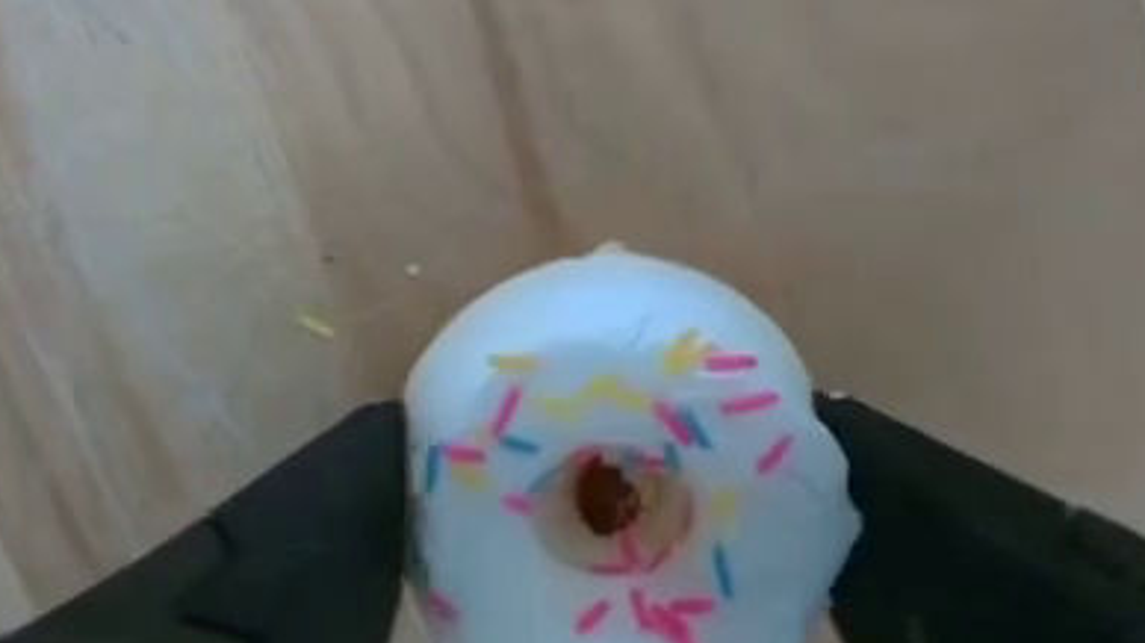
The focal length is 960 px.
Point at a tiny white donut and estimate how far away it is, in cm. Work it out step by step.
Pixel: (632, 511)
Edge pixels: (415, 553), (840, 453)
Apparent size = sqrt((840 - 415)**2 + (553 - 453)**2) = 437 px
Actual size ~ 4.0 cm
Distance from the camera = focal length * actual size / apparent size = 960 * 4.0 / 437 = 8.8 cm
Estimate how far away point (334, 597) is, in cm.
7.6
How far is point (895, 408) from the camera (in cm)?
10.6
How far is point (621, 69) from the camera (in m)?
0.10
